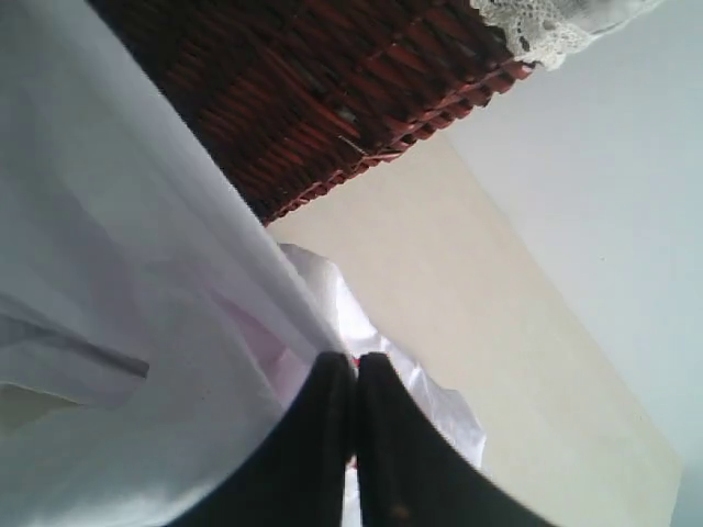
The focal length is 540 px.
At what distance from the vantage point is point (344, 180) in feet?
1.165

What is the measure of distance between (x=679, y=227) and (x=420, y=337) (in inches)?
11.78

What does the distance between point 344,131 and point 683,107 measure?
380mm

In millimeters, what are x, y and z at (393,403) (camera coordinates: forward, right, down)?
(92, 7, 28)

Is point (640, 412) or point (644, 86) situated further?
point (640, 412)

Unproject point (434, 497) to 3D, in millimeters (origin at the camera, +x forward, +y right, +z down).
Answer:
(67, 10, 31)

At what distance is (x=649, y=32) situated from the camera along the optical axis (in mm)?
485

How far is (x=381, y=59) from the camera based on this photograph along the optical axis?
0.839 feet

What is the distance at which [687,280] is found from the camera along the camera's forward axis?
60.5 centimetres

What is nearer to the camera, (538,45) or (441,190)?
(538,45)

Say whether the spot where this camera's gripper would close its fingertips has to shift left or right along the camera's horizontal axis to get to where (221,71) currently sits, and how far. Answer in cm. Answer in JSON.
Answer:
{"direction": "left", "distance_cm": 7.6}

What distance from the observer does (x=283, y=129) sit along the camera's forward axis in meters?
0.328

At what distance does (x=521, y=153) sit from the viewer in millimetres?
632

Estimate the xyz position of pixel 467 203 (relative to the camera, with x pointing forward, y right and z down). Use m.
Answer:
(0.668, 0.145, -0.046)

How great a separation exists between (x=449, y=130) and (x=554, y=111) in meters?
0.130

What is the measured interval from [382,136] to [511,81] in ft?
0.244

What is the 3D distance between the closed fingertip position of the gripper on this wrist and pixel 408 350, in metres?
0.429

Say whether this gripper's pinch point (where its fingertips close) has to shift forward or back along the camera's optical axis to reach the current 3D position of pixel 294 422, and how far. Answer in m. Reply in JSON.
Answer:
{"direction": "back", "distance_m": 0.034}

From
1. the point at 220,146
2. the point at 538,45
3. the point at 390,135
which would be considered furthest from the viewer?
the point at 220,146

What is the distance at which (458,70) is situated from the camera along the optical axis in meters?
0.242

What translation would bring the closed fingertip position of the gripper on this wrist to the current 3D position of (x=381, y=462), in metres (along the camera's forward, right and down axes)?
(-0.045, 0.003, -0.003)

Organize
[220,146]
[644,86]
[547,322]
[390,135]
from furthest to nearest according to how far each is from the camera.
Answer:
[547,322] → [644,86] → [220,146] → [390,135]

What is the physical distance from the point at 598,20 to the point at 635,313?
0.560 meters

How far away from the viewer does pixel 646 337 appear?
67.9 cm

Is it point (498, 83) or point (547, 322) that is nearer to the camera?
point (498, 83)

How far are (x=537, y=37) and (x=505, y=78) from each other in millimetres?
34

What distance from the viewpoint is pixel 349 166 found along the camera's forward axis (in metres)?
0.327
